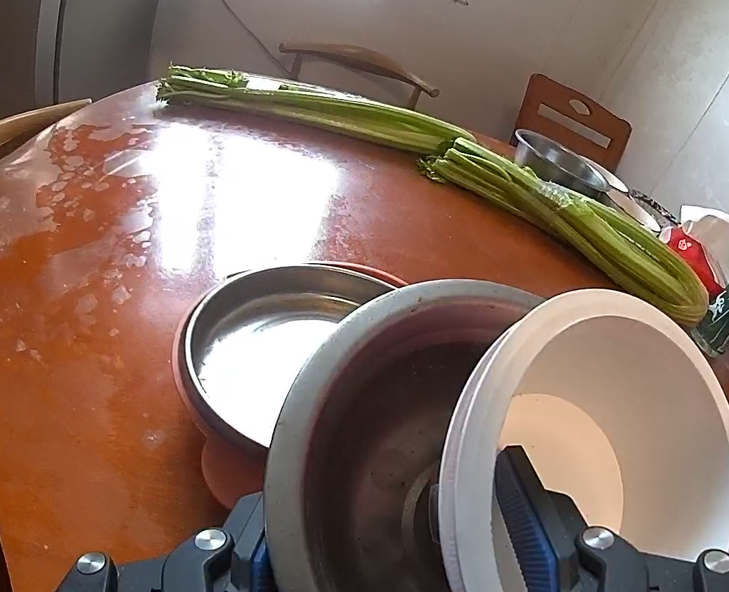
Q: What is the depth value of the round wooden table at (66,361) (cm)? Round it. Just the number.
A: 19
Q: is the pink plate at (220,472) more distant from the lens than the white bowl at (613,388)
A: Yes.
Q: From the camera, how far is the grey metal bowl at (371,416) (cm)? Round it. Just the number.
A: 11
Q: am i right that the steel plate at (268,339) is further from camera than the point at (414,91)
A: No.
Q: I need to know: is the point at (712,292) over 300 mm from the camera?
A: Yes.
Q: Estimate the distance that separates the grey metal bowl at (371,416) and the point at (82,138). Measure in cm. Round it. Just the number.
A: 44
